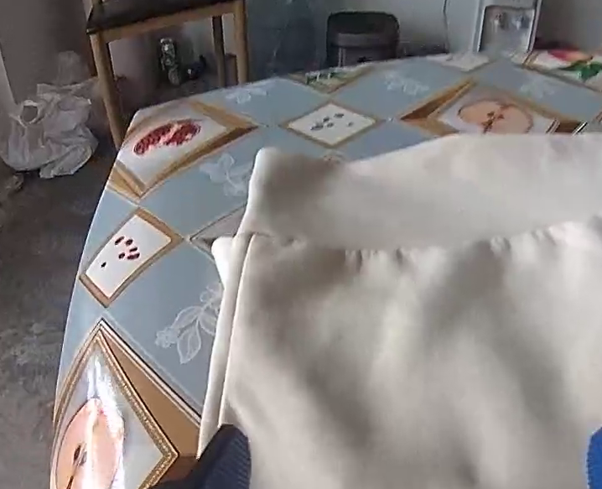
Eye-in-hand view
the point at (306, 182) depth estimate ... 314 mm
Euclidean distance the point at (306, 182) to the point at (2, 328) ... 921 mm
3D dist the point at (312, 485) to the point at (284, 108) ... 358 mm
3D dist the point at (462, 487) to the point at (10, 268) ... 1190 mm
camera range gap the point at (10, 268) over the point at (462, 487) ... 920 mm
estimated depth of the point at (312, 485) ... 177 mm
more distant: the point at (284, 108) or the point at (2, 328) ... the point at (2, 328)
